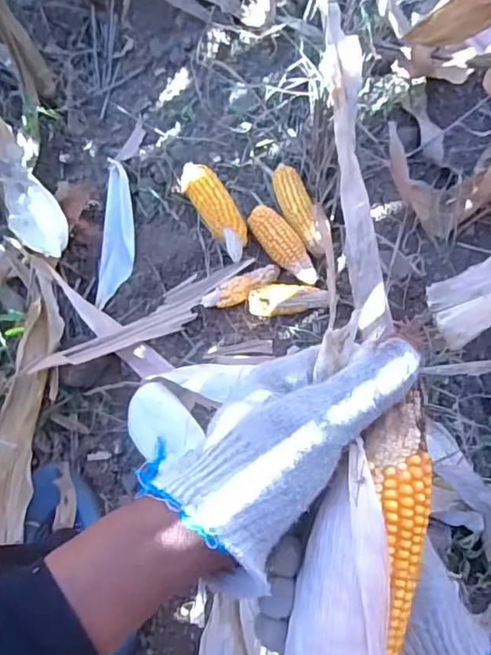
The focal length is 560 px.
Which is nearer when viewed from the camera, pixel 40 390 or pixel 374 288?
pixel 374 288

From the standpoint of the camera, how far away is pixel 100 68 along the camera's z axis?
104.8 cm

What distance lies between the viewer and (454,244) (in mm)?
796

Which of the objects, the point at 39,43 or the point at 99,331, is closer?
the point at 99,331

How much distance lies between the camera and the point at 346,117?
2.310ft

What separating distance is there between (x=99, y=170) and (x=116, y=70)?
20.7 cm

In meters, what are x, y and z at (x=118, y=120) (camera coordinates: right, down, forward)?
(-0.213, -0.349, 0.978)

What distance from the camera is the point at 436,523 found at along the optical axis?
0.629 m

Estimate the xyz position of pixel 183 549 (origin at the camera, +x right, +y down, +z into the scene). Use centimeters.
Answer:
(-2.7, 9.7, 24.2)

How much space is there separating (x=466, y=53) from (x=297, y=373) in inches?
25.98

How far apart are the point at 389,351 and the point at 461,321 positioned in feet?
1.265

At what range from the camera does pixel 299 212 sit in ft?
2.651

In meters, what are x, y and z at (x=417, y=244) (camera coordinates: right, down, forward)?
(0.246, -0.118, 0.801)

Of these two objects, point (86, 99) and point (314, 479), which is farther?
point (86, 99)

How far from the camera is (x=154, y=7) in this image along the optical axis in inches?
41.85

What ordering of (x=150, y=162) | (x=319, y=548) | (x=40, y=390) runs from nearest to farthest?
(x=319, y=548), (x=40, y=390), (x=150, y=162)

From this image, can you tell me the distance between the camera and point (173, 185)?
0.876m

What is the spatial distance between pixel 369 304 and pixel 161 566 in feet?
1.502

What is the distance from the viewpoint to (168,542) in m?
0.239

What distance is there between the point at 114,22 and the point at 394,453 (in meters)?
1.065

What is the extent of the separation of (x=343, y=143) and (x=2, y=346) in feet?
1.743

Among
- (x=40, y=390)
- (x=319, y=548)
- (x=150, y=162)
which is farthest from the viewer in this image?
(x=150, y=162)

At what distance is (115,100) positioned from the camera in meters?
0.999
